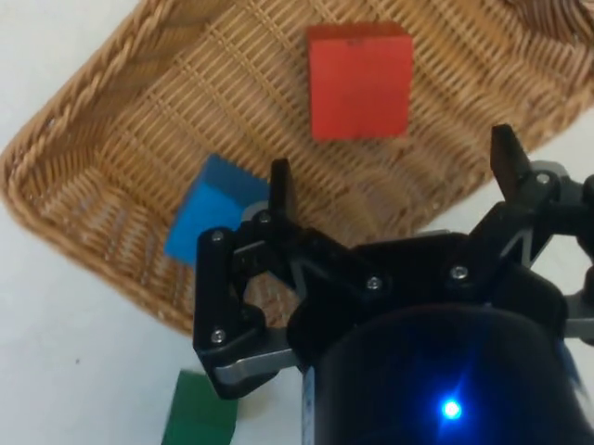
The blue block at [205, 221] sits 12 inches from the camera.
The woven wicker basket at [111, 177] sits 14 inches from the camera.
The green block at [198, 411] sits 16 inches from the camera.
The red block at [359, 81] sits 11 inches from the camera.
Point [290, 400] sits 18 inches from the camera.
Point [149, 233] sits 14 inches from the camera.
